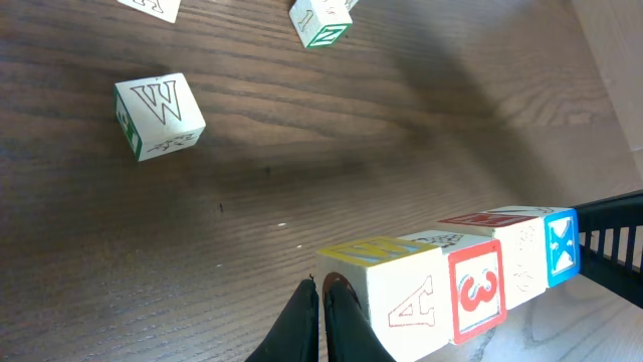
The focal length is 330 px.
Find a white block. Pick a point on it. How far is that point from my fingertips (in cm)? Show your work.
Where the fingertips would meet: at (320, 297), depth: about 9.5 cm
White block: at (159, 117), depth: about 14.8 cm
Ahead = object depth - fingertip depth = 14.8 - 9.5 = 5.3 cm
Right of the fingertips: about -7.4 cm
Down from the fingertips: about -6.3 cm
Straight-line distance = sqrt(ahead^2 + right^2 + down^2) = sqrt(5.3^2 + (-7.4)^2 + (-6.3)^2) = 11.1 cm
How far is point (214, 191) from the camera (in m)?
0.184
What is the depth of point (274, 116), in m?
0.217
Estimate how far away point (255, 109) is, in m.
0.211
